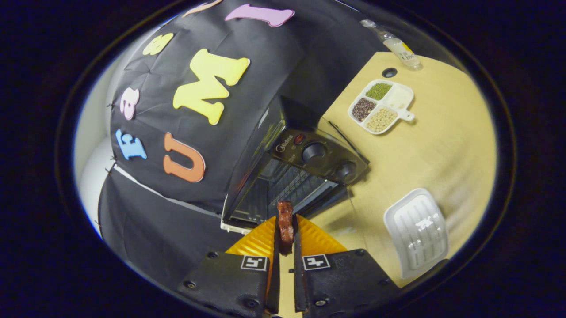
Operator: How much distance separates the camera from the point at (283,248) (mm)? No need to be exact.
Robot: 98 mm.
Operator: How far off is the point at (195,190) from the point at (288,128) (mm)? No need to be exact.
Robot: 876 mm.
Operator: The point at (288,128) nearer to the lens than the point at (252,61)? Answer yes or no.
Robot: Yes.
